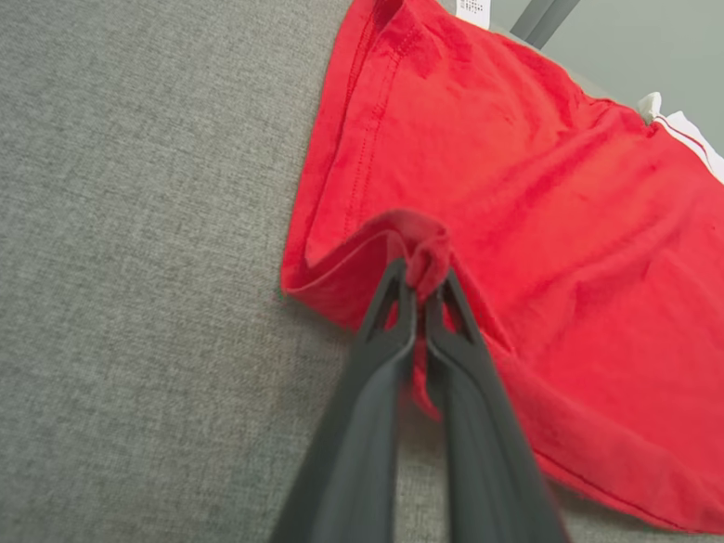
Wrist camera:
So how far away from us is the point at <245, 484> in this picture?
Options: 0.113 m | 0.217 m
0.113 m
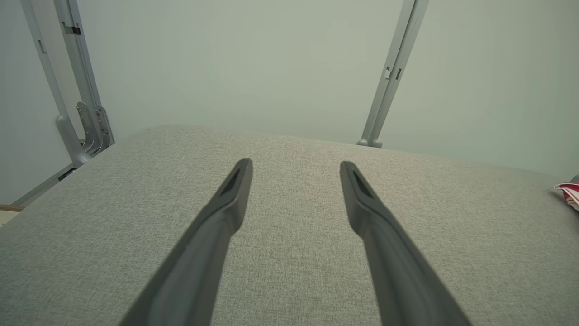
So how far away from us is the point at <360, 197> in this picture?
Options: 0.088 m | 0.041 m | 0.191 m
0.088 m
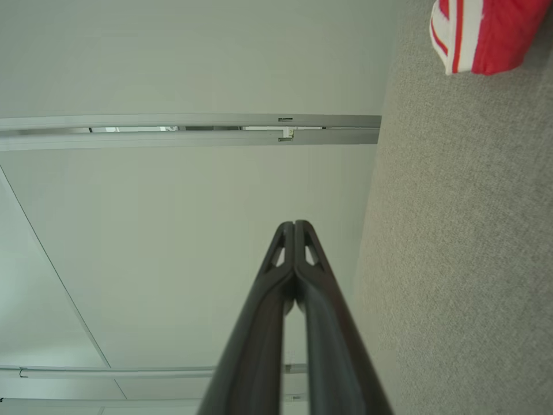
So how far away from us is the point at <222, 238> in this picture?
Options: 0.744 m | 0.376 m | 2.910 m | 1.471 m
0.744 m
